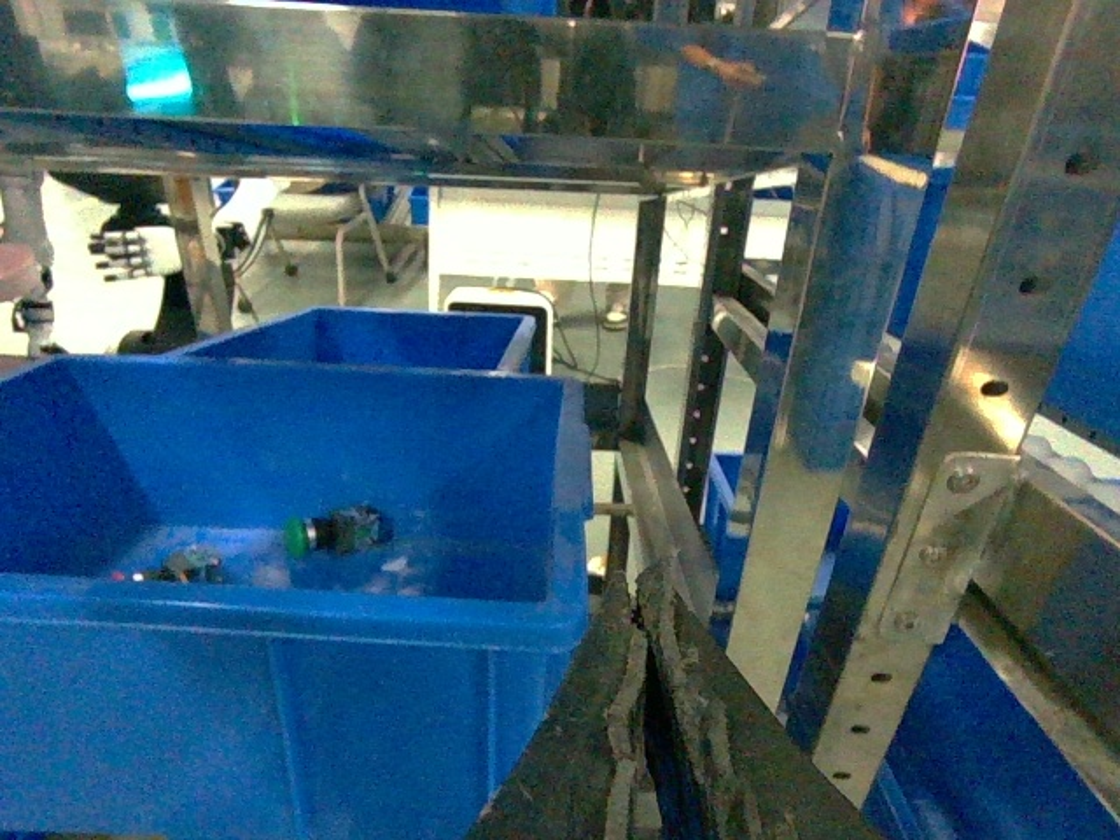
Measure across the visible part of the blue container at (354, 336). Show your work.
Actual span: about 35.4 cm
Opposite edges: (234, 332), (531, 344)
Apparent span = sqrt((531 - 234)^2 + (344 - 332)^2) = 297 px
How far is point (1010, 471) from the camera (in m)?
0.348
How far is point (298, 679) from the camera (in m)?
0.316
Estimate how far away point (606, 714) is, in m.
0.071
